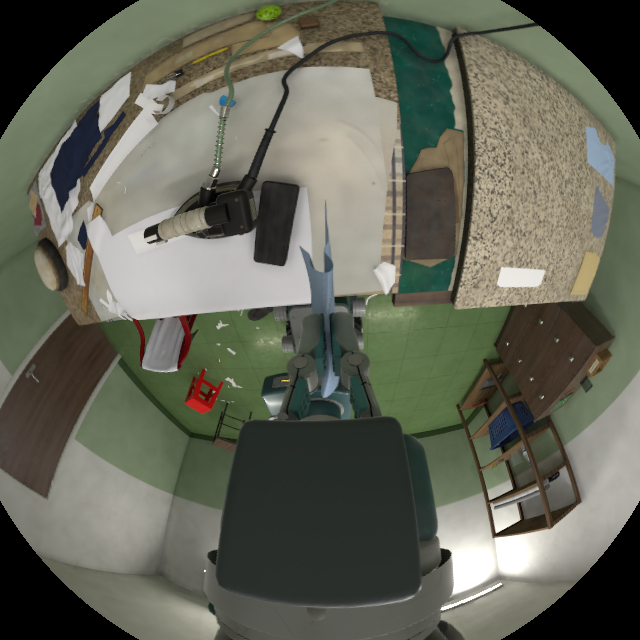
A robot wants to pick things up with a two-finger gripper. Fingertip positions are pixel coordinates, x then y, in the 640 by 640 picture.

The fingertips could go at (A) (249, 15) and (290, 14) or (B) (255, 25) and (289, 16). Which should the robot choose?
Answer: A

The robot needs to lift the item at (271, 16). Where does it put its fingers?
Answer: [[252, 19], [286, 10]]

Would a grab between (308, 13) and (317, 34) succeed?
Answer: No

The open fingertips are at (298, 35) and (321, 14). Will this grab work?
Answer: No

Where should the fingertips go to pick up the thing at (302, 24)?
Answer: [[291, 28], [327, 21]]

